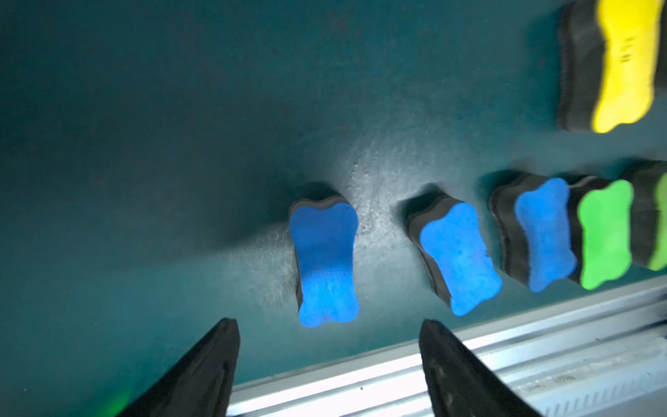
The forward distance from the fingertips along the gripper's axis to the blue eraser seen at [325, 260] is 4 centimeters.
